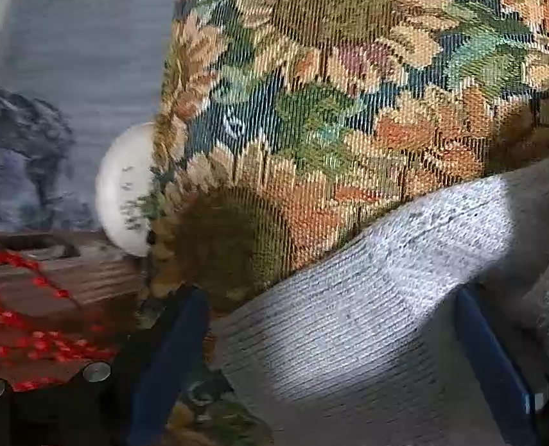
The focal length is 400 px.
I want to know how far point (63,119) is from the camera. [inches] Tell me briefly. Point (63,119) is at a depth of 44.9 inches.
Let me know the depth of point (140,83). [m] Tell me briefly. The z-distance from the camera to point (140,83) is 1.055 metres.
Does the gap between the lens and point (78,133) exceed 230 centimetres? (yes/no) No
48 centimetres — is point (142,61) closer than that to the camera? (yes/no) No
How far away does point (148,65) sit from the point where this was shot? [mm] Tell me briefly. Along the camera's viewing axis, point (148,65) is 1046 millimetres out.
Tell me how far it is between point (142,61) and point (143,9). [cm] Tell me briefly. The estimated distance from point (143,9) to point (142,61) is 18.2 centimetres.
